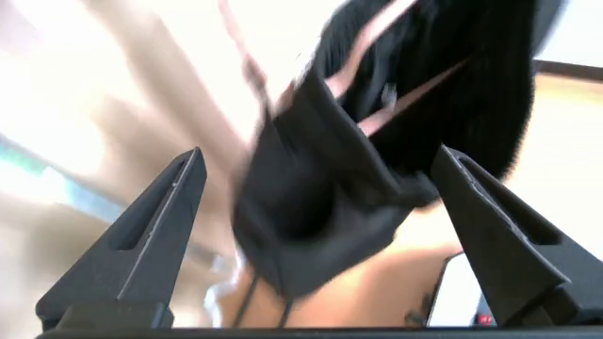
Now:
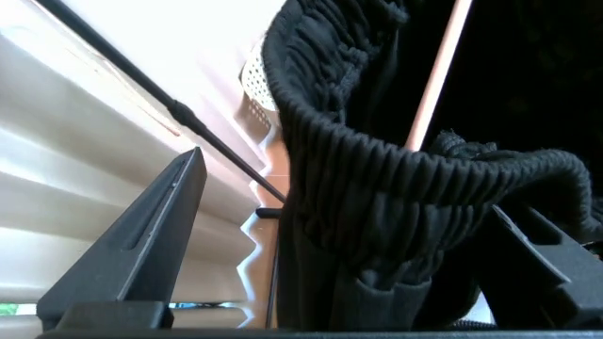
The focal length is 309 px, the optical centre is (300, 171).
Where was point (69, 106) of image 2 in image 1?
[150, 43]
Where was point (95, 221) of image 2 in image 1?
[138, 151]
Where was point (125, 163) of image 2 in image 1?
[175, 110]
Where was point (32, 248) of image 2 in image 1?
[85, 154]
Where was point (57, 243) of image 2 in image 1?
[103, 158]
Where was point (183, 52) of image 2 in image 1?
[249, 28]
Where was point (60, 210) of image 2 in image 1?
[116, 130]
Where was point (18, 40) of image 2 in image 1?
out of view
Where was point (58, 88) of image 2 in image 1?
[148, 24]
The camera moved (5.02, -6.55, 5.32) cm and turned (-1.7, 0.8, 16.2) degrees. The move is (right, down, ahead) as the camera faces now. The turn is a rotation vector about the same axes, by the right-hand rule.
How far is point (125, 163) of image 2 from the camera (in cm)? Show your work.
Match in image 1: (175, 110)
Lens distortion: small
Without the rotation = (175, 110) rotated by (1.7, -0.8, -16.2) degrees = (156, 139)
Disparity in x = 156 - 125 = 31 px
Pixels from centre = 156 - 300 = -144 px
Depth = (focal length · move right - pixels from centre · move ahead) / disparity = (309 · 5.02 - (-144) · 5.32) / 31 = (1551.18 - (-766.08)) / 31 = 2317.26 / 31 = 74.8 cm
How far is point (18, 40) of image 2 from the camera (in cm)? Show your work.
Match in image 1: out of view, so can't triangulate
Depth by eye ≈ 48.2 cm
